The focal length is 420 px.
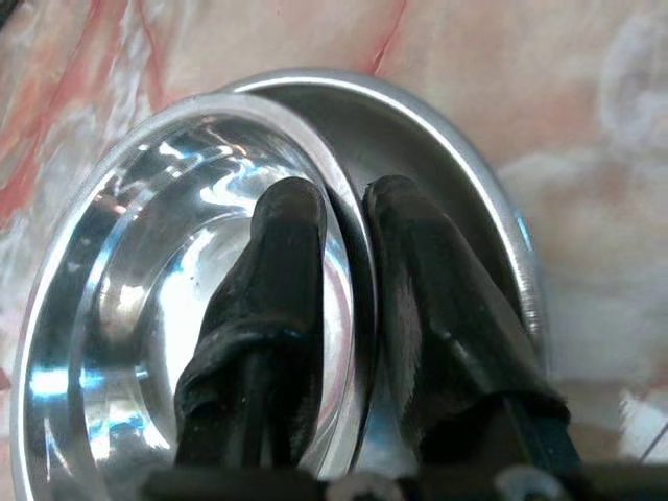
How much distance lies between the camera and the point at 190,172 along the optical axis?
0.15m

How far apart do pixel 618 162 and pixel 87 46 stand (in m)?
0.36

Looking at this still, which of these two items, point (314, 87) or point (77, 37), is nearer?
point (314, 87)

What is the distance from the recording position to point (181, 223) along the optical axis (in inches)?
6.54

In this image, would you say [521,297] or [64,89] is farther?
[64,89]

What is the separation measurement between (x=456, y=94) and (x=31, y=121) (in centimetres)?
32.4

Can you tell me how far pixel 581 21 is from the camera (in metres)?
0.14

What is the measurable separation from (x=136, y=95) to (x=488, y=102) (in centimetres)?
21.4

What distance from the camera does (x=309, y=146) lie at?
99 mm

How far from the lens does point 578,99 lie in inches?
5.06

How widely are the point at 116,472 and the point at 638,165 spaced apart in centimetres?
19.0

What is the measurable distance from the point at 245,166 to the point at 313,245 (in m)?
0.08

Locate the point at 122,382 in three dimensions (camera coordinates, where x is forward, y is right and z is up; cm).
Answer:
(16.1, -8.1, -5.4)

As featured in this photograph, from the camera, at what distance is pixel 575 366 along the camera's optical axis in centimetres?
10.6

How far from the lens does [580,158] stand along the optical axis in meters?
0.12

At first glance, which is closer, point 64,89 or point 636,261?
point 636,261

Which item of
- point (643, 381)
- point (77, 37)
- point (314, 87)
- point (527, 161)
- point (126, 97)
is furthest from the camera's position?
point (77, 37)

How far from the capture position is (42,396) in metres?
0.15

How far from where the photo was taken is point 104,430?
0.15 metres

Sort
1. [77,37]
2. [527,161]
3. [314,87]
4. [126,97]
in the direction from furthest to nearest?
1. [77,37]
2. [126,97]
3. [314,87]
4. [527,161]

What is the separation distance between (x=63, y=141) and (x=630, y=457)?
33.7 centimetres

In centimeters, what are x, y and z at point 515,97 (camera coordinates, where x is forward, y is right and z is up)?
(13.8, 6.1, 4.8)

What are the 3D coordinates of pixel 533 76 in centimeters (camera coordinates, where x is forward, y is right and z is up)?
(13.8, 6.8, 5.5)
